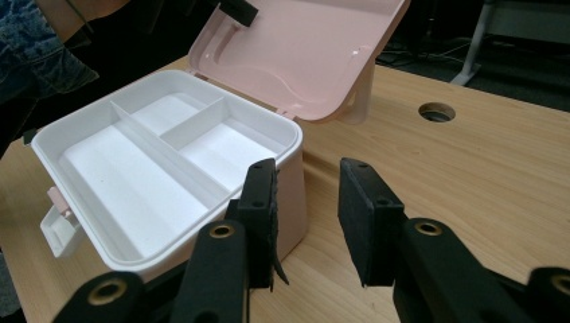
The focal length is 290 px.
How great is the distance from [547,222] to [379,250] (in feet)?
1.04

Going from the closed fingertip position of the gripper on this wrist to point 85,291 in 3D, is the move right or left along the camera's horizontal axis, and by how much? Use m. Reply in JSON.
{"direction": "left", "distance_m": 0.045}

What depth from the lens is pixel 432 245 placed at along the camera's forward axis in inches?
2.42

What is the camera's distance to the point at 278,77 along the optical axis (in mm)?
312

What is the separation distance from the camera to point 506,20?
1356 mm

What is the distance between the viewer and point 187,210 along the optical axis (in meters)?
0.22

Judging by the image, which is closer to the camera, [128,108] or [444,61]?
[128,108]

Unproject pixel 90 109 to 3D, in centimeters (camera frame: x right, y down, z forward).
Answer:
(-19.5, -5.2, 29.3)

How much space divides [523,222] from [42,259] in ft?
1.69

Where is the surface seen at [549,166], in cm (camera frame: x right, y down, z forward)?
(30.4, 0.6, 33.4)

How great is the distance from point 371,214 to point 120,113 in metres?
0.30

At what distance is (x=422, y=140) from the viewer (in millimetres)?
389

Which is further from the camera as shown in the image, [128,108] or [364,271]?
[128,108]

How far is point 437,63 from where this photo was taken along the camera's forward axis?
5.799 feet

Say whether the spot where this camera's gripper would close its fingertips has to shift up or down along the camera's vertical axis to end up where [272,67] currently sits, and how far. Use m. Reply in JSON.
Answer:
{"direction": "up", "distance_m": 0.109}

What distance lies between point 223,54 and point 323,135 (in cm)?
17.3

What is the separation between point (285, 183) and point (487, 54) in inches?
82.31

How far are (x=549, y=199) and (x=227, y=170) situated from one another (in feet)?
1.08

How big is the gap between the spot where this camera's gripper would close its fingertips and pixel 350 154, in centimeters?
28.5

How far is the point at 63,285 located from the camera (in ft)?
0.98

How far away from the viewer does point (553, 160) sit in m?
0.34

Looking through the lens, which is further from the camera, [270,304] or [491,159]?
[491,159]

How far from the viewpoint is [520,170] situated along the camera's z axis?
13.17 inches

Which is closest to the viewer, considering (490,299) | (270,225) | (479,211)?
(490,299)

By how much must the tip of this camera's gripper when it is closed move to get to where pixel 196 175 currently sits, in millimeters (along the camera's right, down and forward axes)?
(-77, 5, 116)

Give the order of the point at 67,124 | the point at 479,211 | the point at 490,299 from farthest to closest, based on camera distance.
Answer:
the point at 479,211 > the point at 67,124 > the point at 490,299

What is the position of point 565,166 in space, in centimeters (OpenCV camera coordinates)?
(32.0, 0.6, 33.1)
